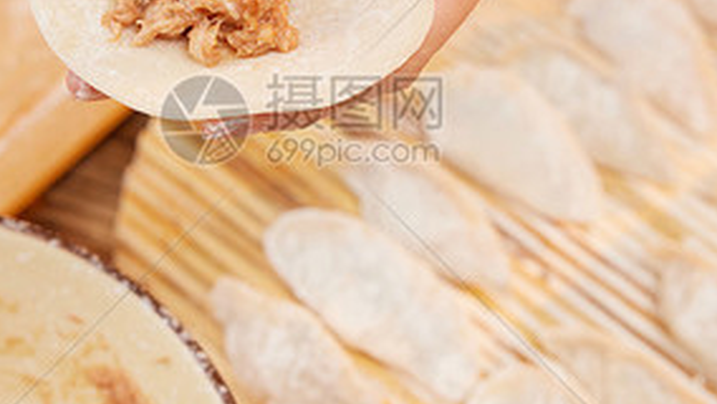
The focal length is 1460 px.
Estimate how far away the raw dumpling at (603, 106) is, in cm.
46.1
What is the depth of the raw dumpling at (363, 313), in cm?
40.7
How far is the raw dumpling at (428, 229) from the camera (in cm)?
42.7
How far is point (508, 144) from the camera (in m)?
0.44
